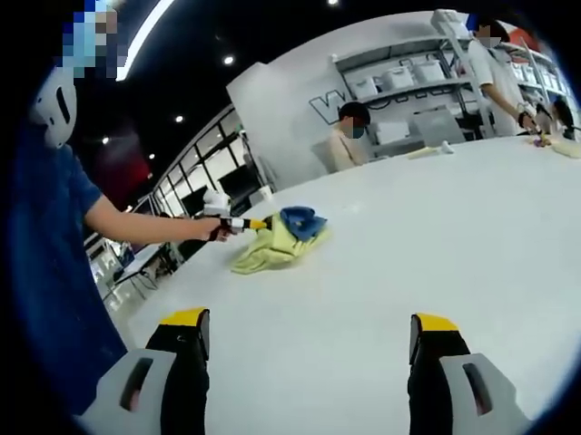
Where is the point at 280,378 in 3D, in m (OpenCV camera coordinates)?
(-0.026, 0.174, 0.170)

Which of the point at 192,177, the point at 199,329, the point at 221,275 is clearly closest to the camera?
the point at 199,329

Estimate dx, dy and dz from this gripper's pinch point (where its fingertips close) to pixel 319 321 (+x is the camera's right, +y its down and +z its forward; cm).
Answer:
(1.1, 7.0, 10.7)

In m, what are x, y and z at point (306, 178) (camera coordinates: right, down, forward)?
(0.057, -0.732, 2.842)

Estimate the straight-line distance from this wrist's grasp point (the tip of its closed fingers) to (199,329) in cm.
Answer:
8.2

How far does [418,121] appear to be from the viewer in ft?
3.943

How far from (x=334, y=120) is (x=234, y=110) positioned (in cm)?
224.8

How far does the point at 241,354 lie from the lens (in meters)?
0.220

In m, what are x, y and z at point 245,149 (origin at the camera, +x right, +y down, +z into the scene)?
(-0.861, -1.186, 2.648)

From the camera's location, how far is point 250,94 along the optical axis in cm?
239.6

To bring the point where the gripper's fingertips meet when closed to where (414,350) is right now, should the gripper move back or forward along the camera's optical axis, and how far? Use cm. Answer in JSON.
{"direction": "back", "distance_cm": 5.6}

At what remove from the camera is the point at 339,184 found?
835mm

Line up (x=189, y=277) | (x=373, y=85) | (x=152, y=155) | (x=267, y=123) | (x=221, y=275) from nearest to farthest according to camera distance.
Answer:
(x=221, y=275), (x=189, y=277), (x=373, y=85), (x=267, y=123), (x=152, y=155)

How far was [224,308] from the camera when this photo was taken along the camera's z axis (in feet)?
1.117

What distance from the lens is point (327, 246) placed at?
399mm

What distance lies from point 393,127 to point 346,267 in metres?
2.186

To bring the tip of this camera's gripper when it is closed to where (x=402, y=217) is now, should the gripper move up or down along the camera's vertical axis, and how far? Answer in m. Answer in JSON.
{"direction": "up", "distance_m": 0.078}

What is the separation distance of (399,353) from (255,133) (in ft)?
10.187

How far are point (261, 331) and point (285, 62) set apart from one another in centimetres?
318.3

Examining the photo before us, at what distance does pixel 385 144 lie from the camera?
1.857 m

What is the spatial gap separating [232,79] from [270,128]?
1.226 m

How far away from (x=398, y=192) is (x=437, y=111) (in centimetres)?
145.2

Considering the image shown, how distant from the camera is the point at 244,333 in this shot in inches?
10.23

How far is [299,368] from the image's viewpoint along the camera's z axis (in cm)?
17.7

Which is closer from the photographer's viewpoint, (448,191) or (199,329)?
(199,329)

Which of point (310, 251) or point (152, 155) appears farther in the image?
point (152, 155)

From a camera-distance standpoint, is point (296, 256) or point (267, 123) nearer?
point (296, 256)
